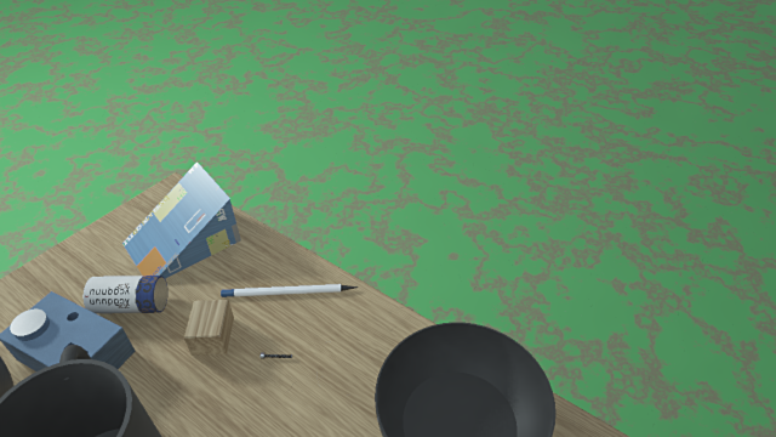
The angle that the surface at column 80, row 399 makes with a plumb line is 0 degrees.
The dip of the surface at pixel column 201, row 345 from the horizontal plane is 90 degrees.
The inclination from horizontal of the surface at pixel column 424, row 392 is 0 degrees.
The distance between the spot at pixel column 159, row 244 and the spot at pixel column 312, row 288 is 16 cm.
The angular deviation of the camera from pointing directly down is 47 degrees.
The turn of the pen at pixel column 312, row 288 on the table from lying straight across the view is 3 degrees.
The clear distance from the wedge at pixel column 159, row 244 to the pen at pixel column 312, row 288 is 5 cm.
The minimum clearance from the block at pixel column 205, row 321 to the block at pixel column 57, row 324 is 5 cm.
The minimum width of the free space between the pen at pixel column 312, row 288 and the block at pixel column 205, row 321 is 2 cm.
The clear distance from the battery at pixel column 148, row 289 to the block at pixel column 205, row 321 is 4 cm.
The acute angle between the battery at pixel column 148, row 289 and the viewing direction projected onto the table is 90 degrees.
